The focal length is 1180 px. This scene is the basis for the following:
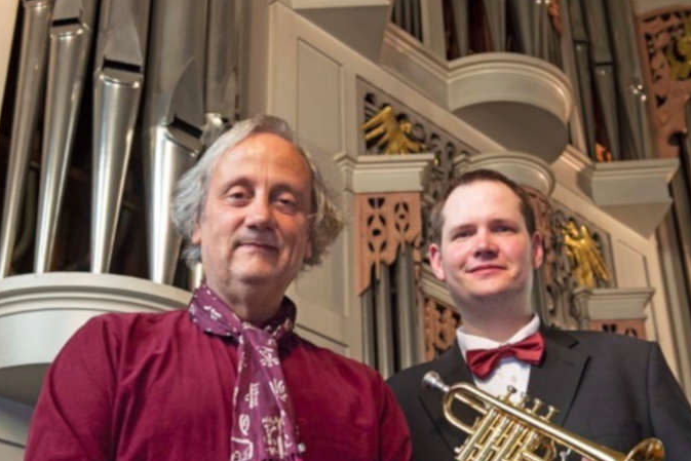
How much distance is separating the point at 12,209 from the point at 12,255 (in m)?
0.12

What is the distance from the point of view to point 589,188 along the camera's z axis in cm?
576

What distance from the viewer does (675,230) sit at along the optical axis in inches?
252

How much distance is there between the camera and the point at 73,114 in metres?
3.30

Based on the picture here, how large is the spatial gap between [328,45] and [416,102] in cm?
49

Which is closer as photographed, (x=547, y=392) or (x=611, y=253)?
(x=547, y=392)

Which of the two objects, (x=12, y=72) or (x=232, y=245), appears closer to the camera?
(x=232, y=245)

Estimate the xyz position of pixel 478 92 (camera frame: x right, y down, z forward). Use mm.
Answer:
(564, -582, 4985)

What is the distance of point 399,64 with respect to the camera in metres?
4.91

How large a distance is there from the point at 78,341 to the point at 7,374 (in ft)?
3.94

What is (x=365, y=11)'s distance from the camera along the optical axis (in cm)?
449

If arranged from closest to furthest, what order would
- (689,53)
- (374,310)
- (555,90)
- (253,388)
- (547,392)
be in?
(253,388) → (547,392) → (374,310) → (555,90) → (689,53)

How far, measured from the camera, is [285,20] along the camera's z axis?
14.6 feet

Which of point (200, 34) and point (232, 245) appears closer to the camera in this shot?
point (232, 245)

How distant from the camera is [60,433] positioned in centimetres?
171

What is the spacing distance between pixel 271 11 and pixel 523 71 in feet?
3.86

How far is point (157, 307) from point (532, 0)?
9.89 feet

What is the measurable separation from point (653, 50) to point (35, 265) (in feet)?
16.1

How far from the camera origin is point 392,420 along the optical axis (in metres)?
2.07

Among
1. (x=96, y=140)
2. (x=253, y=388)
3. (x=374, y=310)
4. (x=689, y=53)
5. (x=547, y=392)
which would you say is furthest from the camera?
(x=689, y=53)

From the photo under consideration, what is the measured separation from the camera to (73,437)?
1712 millimetres

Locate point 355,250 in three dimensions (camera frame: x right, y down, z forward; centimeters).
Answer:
(4, 7, 407)

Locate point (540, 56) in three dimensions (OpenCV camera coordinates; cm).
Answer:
(87, -77, 524)
